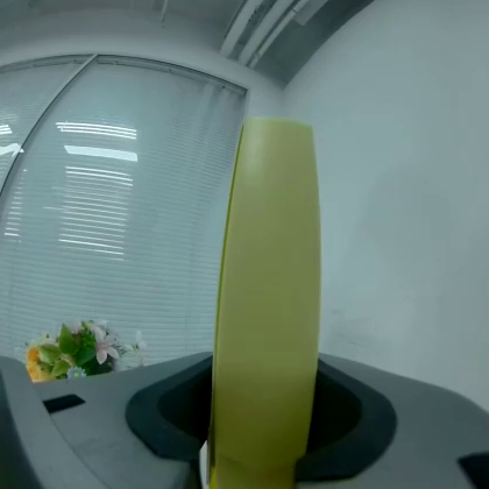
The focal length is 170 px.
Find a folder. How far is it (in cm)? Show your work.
Position in the image: (270, 311)
Edges: (214, 324), (318, 330)
Apparent size = √((318 - 214)² + (330 - 324)²) = 104 px
Physical size ≈ 4.6 cm
Depth = focal length × physical size / apparent size = 170 × 4.6 / 104 = 7.5 cm
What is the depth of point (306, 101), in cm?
89.4
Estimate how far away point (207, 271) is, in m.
0.708
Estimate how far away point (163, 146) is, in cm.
68.8
